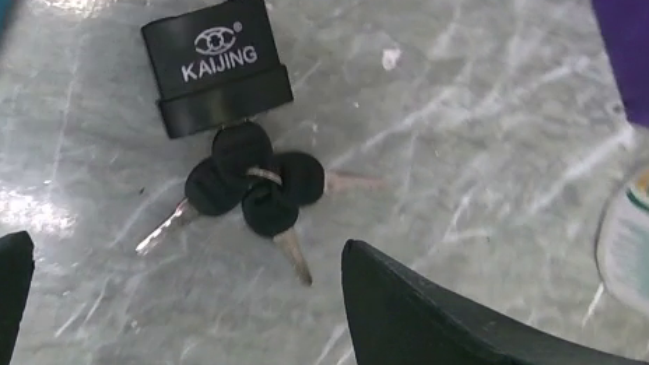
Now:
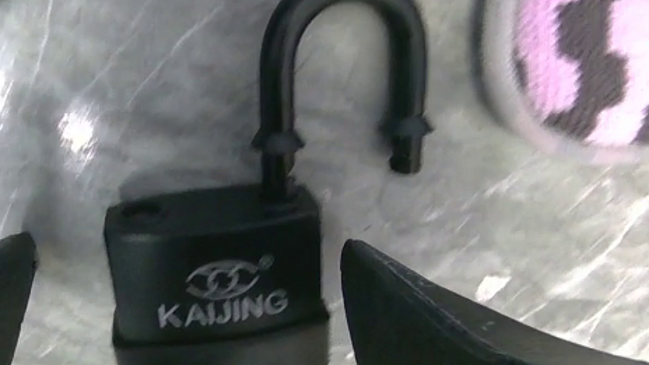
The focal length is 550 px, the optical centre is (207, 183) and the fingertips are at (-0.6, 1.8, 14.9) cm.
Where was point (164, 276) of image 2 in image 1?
[181, 43]
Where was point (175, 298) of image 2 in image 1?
[190, 58]
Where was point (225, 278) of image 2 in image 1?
[216, 39]
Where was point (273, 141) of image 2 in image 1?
out of view
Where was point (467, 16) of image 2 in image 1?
out of view
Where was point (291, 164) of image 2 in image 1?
out of view
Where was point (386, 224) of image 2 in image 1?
[310, 22]
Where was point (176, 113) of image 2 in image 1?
out of view
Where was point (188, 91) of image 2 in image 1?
out of view
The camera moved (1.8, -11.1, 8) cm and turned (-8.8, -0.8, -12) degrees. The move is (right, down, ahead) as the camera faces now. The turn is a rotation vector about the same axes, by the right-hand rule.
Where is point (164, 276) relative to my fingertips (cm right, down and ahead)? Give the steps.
In image 1: (181, 43)
Lens distortion: small
Without the rotation = (181, 43) rotated by (8.8, 0.8, 12) degrees = (228, -52)
Parallax in y = -52 − 276 = -328 px
Pixels from centre = -52 − 183 = -235 px
Depth = (focal length × move down − pixels from centre × move ahead) ÷ parallax = (550 × (-11.1) − (-235) × 8) ÷ (-328) = (-6105 − (-1880)) ÷ (-328) = -4225 ÷ (-328) = 12.9 cm
Right of the camera = (x − centre x) × depth ÷ focal length = (164 − 207) × 12.9 ÷ 550 = -1.0 cm
Down from the camera = (y − centre y) × depth ÷ focal length = (276 − 183) × 12.9 ÷ 550 = 2.2 cm
From the fingertips = (right, down, depth) − fingertips = (-1.0, 2.2, 12.9) − (-0.6, 1.8, 14.9) = (-0.4, 0.4, -2.0) cm
Between the fingers? maybe
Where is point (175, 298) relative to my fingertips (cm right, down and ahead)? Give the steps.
In image 1: (190, 58)
Lens distortion: small
Without the rotation = (190, 58) rotated by (8.8, 0.8, 12) degrees = (234, -34)
Parallax in y = -34 − 298 = -332 px
Pixels from centre = -34 − 183 = -217 px
Depth = (focal length × move down − pixels from centre × move ahead) ÷ parallax = (550 × (-11.1) − (-217) × 8) ÷ (-332) = (-6105 − (-1736)) ÷ (-332) = -4369 ÷ (-332) = 13.2 cm
Right of the camera = (x − centre x) × depth ÷ focal length = (175 − 207) × 13.2 ÷ 550 = -0.8 cm
Down from the camera = (y − centre y) × depth ÷ focal length = (298 − 183) × 13.2 ÷ 550 = 2.8 cm
From the fingertips = (right, down, depth) − fingertips = (-0.8, 2.8, 13.2) − (-0.6, 1.8, 14.9) = (-0.2, 1.0, -1.7) cm
Between the fingers? yes
